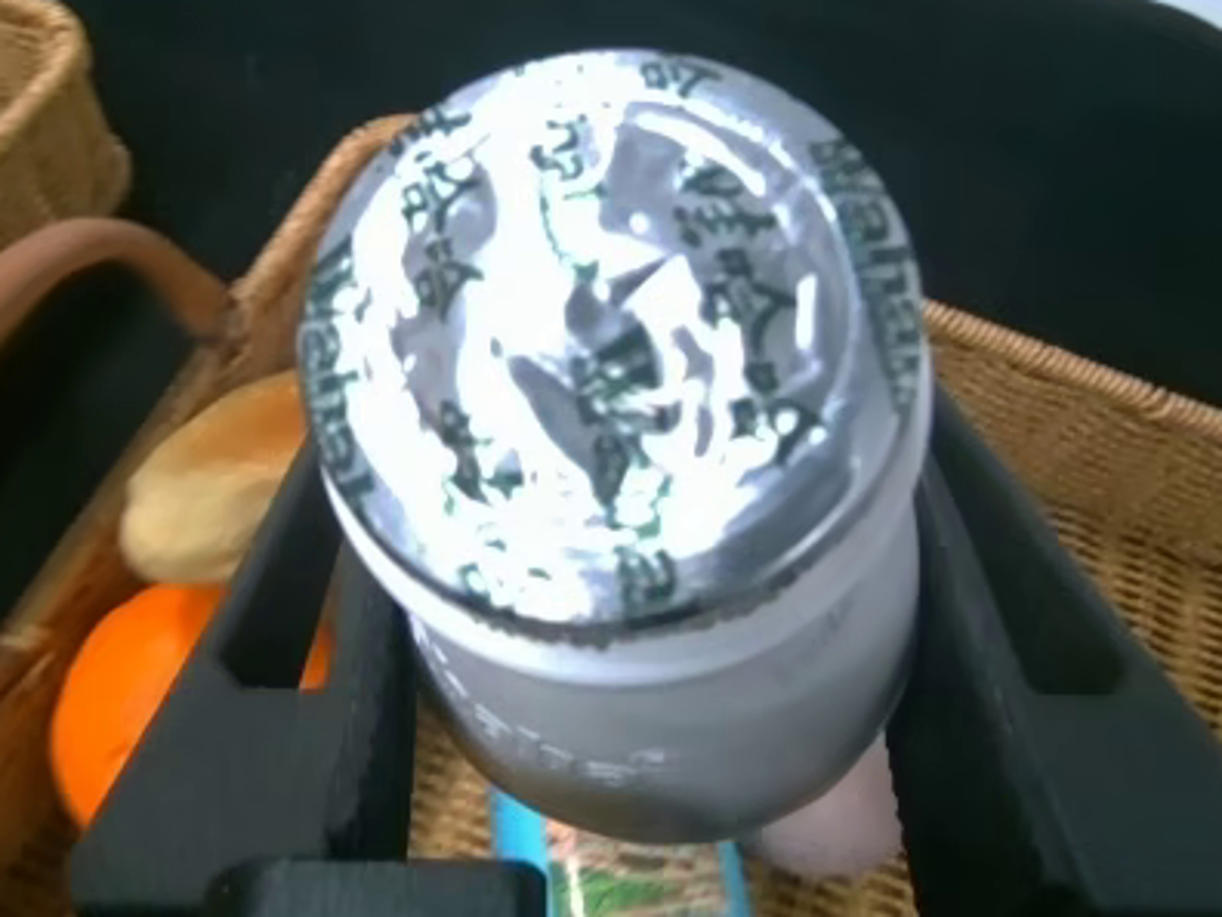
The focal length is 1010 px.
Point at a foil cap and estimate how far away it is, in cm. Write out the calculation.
Pixel: (609, 334)
Edges: (305, 401), (916, 279)
Apparent size = √((916 - 305)² + (401 - 279)²) = 623 px
Physical size ≈ 4.2 cm
Distance from the camera = focal length × physical size / apparent size = 1010 × 4.2 / 623 = 6.8 cm
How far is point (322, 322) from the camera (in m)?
0.070
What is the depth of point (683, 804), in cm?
8.6
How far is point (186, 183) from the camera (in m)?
0.386
